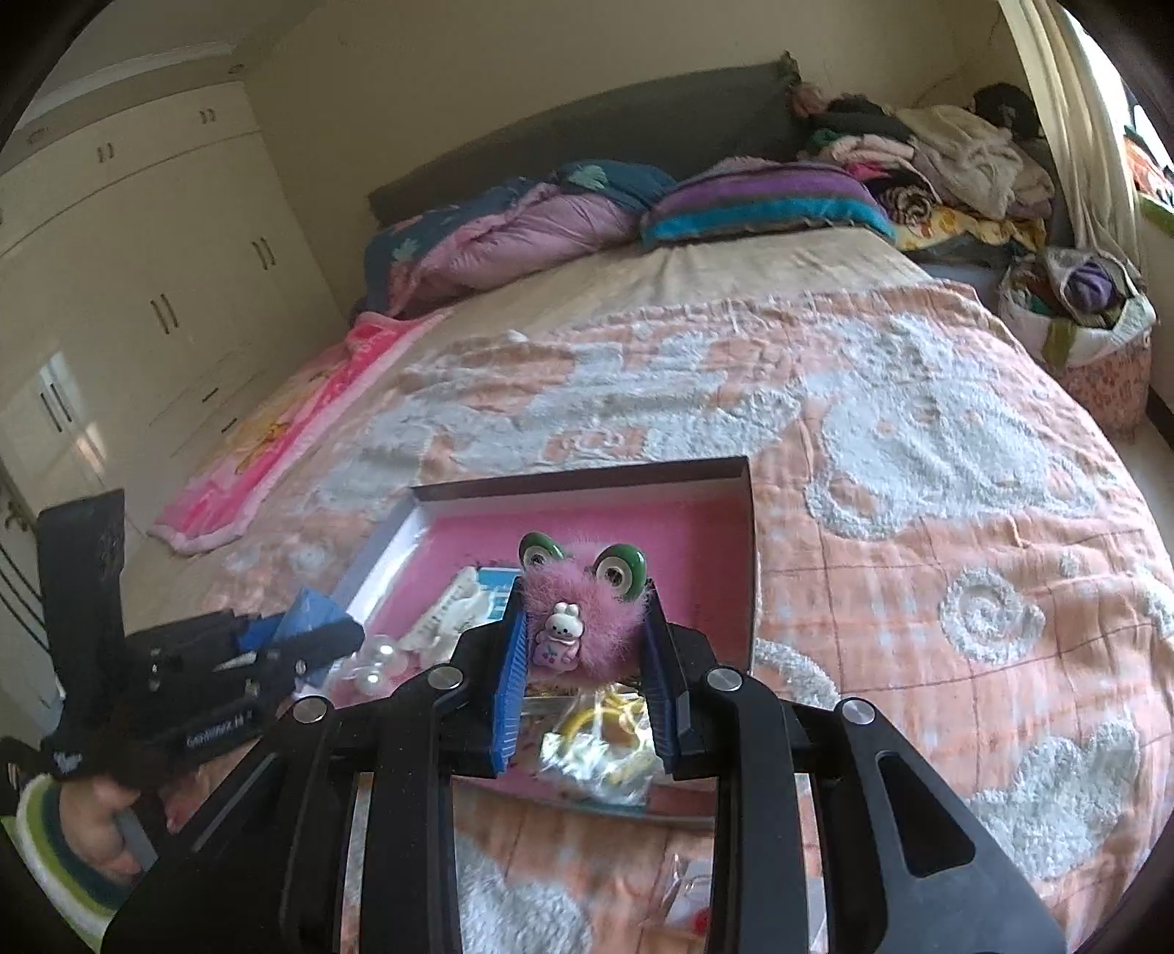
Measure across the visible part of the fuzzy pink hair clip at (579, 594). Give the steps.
Physical size ≈ 3.6 cm
Endpoints: (569, 684), (585, 543)
Apparent size = √((585 − 569)² + (684 − 543)²) = 142 px
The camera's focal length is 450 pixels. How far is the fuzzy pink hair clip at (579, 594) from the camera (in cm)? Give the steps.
Depth = focal length × physical size / apparent size = 450 × 3.6 / 142 = 11.4 cm
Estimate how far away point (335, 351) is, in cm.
139.5
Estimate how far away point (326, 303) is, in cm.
246.9
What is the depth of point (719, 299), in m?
0.634
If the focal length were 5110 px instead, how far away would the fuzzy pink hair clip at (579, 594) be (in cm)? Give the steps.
Depth = focal length × physical size / apparent size = 5110 × 3.6 / 142 = 129.5 cm
